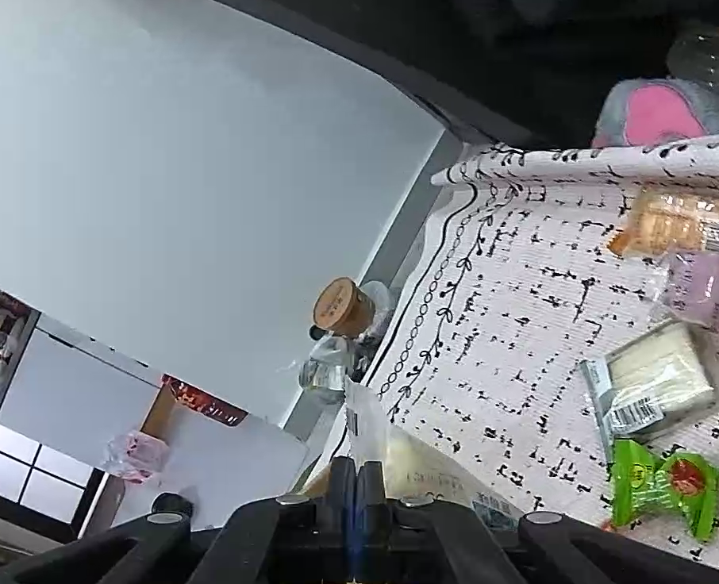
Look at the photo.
viewer distance to the spot at pixel <609, 41> (centimetres): 34.1
the spot at pixel <678, 551> distance from viewpoint (centimetres): 24.2
d(the spot at pixel <609, 41>, the spot at pixel <251, 55>) (centimetres): 113.3
the spot at pixel <309, 31> to the spot at pixel <555, 450> depth separation (centimetres): 6.9
